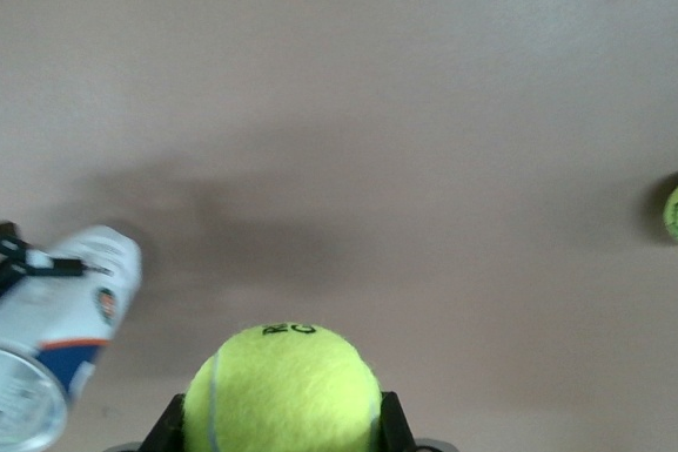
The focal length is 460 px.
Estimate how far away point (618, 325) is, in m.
0.446
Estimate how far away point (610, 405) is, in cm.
47.8
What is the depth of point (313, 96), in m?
0.411
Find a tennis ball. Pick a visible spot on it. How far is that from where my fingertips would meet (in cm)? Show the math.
Where the fingertips would meet: pixel (285, 411), depth: about 16.4 cm
Tennis ball: pixel (283, 420), depth: about 12.6 cm
Forward = object depth - fingertip depth = 12.6 - 16.4 = -3.8 cm
Right of the fingertips: about 0.2 cm
Down from the fingertips: about -1.1 cm
Distance = sqrt(forward^2 + right^2 + down^2) = sqrt((-3.8)^2 + 0.2^2 + (-1.1)^2) = 4.0 cm
